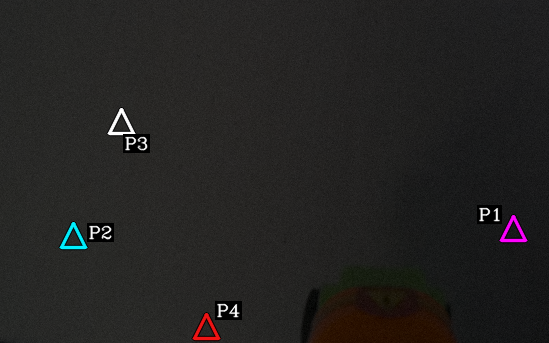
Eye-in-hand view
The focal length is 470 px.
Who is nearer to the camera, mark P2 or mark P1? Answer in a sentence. Checking mark P2 against mark P1, the one with less depth is mark P1.
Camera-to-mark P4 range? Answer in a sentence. The depth at mark P4 is 14.1 cm.
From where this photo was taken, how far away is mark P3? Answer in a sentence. The distance between the lens and mark P3 is 15.4 cm.
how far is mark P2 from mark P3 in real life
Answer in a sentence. The distance from mark P3 to mark P2 is 3.4 cm.
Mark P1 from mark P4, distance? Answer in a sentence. The distance of mark P1 from mark P4 is about 8.9 cm.
